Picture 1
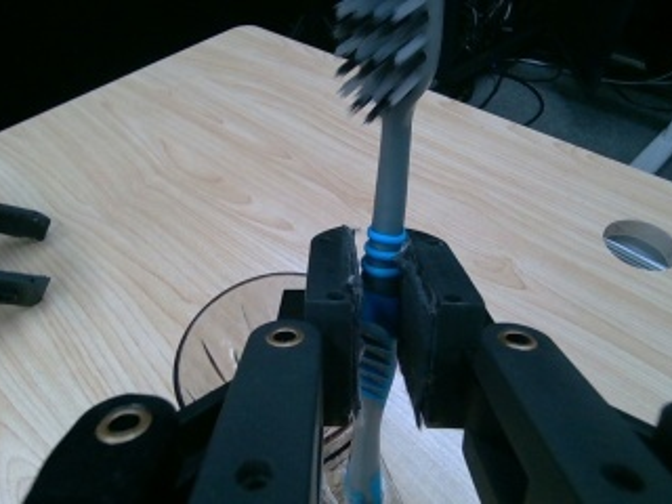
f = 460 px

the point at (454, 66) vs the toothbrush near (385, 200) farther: the point at (454, 66)
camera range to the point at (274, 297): 8.0 in
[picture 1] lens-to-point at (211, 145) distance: 17.3 in
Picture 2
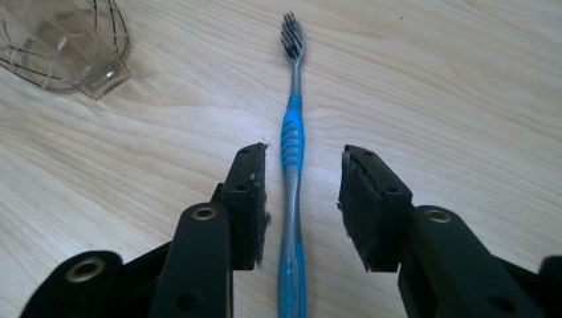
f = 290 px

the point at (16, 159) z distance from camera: 6.2 in
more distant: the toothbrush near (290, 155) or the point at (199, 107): the point at (199, 107)
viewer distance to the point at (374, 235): 3.0 in
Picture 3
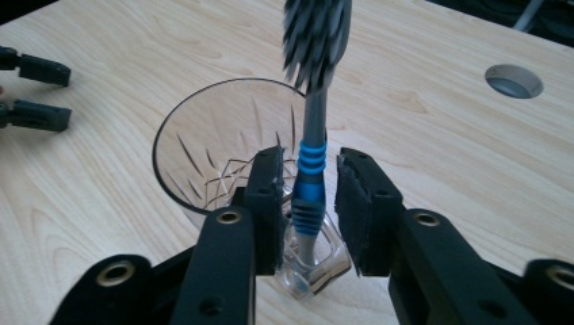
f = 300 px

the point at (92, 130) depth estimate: 10.9 in
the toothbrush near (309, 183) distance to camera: 3.6 in
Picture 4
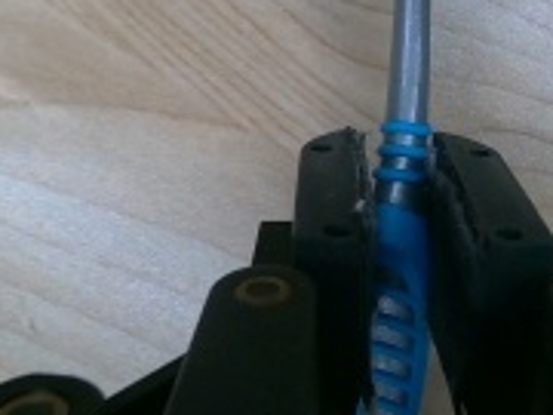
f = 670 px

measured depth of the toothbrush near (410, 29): 3.6 in
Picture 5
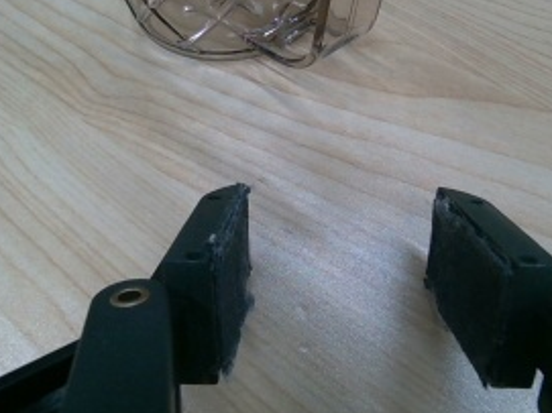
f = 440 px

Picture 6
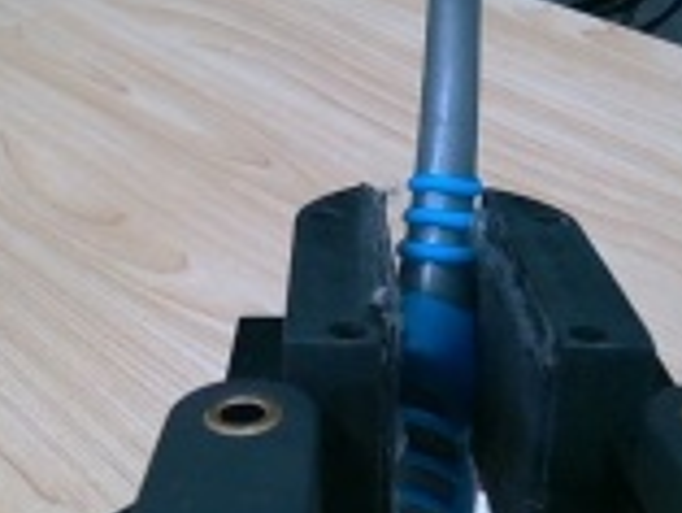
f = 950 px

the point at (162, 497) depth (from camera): 2.5 in
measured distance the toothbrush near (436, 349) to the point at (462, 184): 0.7 in
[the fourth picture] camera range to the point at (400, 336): 3.7 in
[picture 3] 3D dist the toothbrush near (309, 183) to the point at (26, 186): 10.7 in
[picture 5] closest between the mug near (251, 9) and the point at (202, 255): the point at (202, 255)
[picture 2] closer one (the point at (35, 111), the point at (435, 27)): the point at (35, 111)
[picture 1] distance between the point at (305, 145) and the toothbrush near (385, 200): 13.9 in
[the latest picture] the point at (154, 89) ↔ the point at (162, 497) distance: 16.3 in
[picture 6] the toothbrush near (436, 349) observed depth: 3.8 in
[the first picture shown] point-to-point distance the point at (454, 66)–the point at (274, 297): 64.3 in
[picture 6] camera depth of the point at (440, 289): 3.8 in
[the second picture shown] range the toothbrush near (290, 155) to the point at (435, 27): 5.7 in
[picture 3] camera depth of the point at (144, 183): 9.5 in
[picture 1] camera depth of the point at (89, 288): 12.9 in
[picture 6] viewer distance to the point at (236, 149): 16.4 in
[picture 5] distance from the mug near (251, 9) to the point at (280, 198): 2.3 in
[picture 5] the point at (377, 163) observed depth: 4.9 in
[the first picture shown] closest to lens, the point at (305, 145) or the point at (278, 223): the point at (278, 223)
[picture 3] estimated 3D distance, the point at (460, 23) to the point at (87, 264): 17.1 in
